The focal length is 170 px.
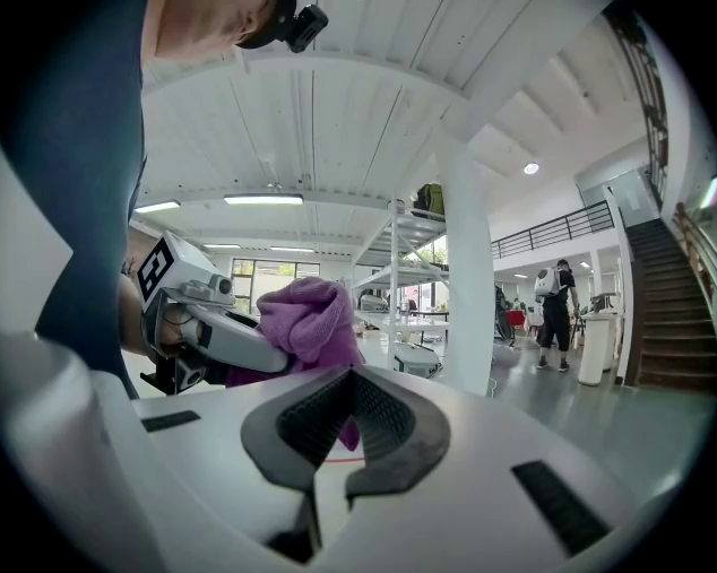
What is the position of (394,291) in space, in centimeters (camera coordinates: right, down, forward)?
(24.8, 3.2, 117.6)

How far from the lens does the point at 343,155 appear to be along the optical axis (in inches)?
68.76

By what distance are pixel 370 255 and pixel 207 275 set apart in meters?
2.34

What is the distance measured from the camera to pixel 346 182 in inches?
89.24

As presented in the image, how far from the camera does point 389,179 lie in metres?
2.15

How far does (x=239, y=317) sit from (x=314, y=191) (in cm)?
281.0

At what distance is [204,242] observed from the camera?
4051 millimetres

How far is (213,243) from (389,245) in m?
5.23

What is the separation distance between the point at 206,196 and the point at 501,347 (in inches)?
247.42

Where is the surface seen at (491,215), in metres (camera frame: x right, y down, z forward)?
(5.591, -2.973, 5.835)

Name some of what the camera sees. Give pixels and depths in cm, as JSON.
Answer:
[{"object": "cloth", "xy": [307, 320], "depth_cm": 12.3}]

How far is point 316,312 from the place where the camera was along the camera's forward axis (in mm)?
127

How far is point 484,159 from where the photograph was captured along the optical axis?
3.94 m

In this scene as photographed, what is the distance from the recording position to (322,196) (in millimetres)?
2482

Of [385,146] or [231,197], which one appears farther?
[231,197]

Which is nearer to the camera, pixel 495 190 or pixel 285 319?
pixel 285 319

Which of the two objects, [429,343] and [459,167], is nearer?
[459,167]

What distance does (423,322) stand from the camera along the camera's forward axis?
134.0 cm
